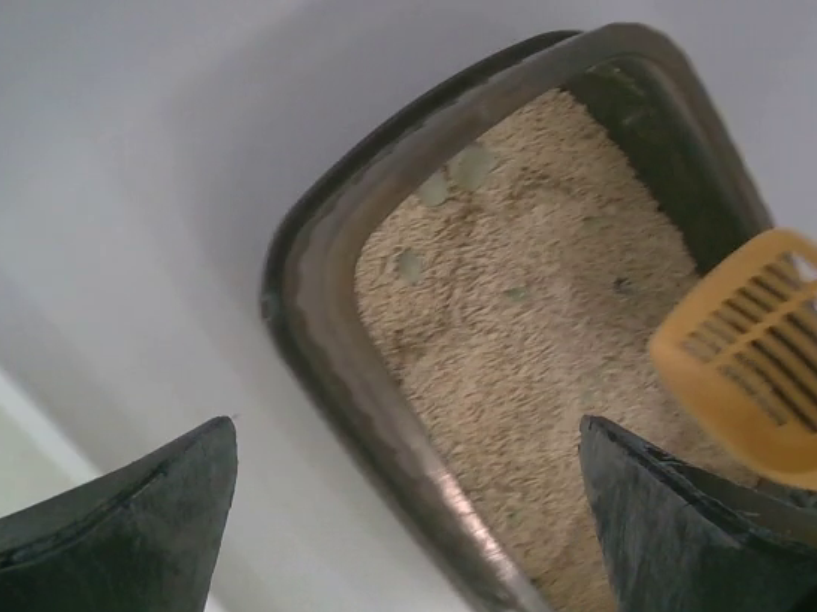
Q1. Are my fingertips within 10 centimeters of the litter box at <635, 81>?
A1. No

